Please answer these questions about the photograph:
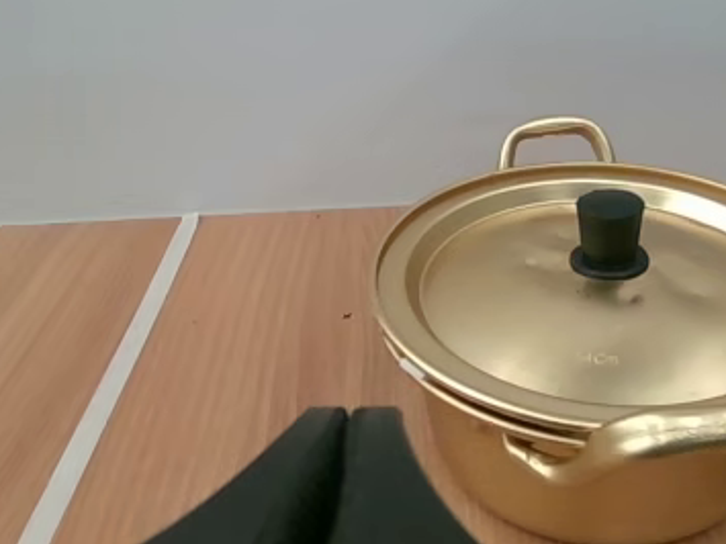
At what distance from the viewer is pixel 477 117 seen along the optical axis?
466 millimetres

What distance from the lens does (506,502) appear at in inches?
10.49

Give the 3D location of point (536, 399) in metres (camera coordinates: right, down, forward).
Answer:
(0.051, 0.038, 0.232)

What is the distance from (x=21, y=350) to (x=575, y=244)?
27.6 cm

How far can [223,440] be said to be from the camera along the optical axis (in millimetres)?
336

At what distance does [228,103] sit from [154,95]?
4.3 centimetres

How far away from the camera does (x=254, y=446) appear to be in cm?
33.1

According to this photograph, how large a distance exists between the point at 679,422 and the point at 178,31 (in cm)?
35.7

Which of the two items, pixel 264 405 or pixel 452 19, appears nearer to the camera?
pixel 264 405

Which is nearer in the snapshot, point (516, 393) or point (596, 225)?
point (516, 393)

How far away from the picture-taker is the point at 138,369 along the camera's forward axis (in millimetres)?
384

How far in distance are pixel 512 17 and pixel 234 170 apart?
190 mm

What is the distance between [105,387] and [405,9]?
24.9cm

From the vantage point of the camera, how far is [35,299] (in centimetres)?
44.6

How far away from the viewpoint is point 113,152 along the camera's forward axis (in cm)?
49.6

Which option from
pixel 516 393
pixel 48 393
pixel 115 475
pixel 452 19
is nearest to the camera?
pixel 516 393

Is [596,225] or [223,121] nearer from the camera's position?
[596,225]

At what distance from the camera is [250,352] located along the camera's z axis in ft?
1.267

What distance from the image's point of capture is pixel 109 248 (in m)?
0.488

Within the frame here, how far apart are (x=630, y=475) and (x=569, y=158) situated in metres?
0.284

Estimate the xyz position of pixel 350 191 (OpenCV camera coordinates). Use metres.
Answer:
(-0.007, -0.051, 0.499)

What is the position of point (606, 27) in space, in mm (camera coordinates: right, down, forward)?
(136, -137, 432)

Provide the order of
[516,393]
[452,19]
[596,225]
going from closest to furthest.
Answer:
1. [516,393]
2. [596,225]
3. [452,19]
